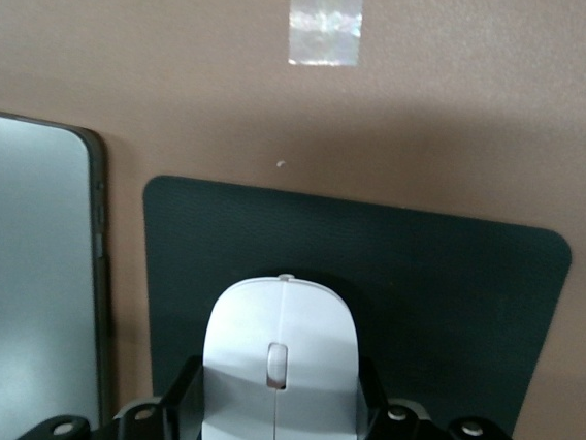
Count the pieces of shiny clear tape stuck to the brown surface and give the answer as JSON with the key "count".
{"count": 1}
Give the depth of the spot at (523, 410) relative to the camera. Measure in centimetres. Use a full sentence.
In this image, the depth of the spot at (523, 410) is roughly 15.5 cm.
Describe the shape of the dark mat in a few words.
Rectangle with rounded corners
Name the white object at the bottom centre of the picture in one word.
Mouse
